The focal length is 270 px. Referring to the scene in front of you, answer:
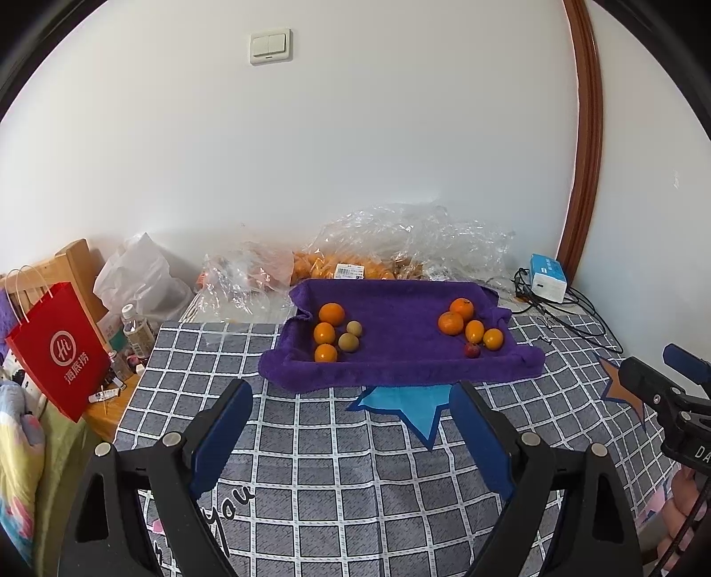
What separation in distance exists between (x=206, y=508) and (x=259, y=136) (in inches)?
25.09

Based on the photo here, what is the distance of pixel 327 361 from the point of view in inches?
13.59

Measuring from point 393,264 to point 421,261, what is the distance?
0.190ft

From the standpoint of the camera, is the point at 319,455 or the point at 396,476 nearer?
the point at 396,476

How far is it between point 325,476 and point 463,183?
2.035ft

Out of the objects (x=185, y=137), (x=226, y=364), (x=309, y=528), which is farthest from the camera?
(x=185, y=137)

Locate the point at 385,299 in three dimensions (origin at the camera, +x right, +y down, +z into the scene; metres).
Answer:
(0.061, -0.015, 0.493)

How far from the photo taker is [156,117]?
1.317 ft

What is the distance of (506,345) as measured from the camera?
1.219 ft

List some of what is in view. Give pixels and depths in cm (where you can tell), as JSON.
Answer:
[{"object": "red paper bag", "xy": [57, 351]}, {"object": "blue-white tissue pack", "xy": [549, 275], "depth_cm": 50.0}, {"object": "purple towel", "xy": [400, 329], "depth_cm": 43.0}]

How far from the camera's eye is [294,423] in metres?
0.293

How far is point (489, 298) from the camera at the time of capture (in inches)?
17.98

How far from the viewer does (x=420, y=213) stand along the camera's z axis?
0.567 meters

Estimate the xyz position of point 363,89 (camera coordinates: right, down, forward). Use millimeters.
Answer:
(23, -450, 428)

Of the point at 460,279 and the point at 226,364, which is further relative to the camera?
the point at 460,279

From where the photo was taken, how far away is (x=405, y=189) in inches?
21.86

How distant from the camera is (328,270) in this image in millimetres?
545

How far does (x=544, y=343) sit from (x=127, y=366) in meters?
0.923
